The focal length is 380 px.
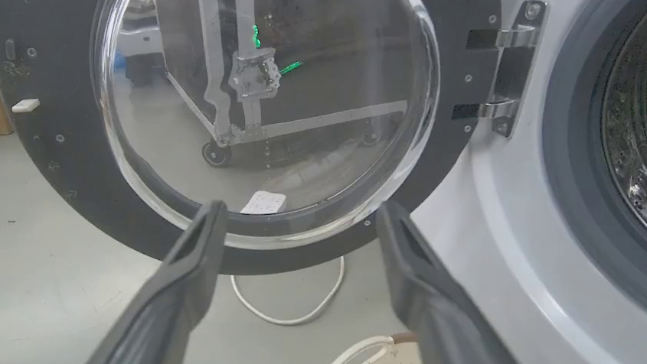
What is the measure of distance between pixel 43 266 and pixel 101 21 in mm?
742

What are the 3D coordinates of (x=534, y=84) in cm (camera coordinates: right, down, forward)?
(21.5, -10.0, 40.0)

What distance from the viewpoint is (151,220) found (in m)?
0.376

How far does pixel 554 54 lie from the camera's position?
37.6 cm

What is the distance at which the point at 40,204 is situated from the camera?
991mm

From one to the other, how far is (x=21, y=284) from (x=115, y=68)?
0.711 metres

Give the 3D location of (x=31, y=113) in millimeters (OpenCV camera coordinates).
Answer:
(-252, -60, 300)

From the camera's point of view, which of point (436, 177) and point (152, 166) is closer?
point (152, 166)

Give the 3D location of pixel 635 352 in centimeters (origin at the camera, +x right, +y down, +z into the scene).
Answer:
(29.1, 15.9, 35.6)

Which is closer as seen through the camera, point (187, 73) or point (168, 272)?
point (168, 272)

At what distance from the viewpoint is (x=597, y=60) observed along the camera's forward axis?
1.166ft

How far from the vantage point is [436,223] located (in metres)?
0.547

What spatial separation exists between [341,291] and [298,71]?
1.793 ft

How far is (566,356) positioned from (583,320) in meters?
0.043

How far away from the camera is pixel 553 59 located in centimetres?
37.8

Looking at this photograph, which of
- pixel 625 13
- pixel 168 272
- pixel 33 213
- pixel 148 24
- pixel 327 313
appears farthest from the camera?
pixel 33 213

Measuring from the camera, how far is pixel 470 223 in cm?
49.1

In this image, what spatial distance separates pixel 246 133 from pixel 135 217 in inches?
5.93

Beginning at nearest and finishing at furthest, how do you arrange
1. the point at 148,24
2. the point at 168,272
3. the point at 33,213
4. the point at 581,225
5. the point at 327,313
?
the point at 168,272, the point at 148,24, the point at 581,225, the point at 327,313, the point at 33,213

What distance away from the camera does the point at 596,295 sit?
0.383 meters

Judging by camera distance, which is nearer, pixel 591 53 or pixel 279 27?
pixel 279 27

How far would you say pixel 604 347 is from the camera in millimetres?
381

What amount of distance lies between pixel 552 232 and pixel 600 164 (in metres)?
0.089
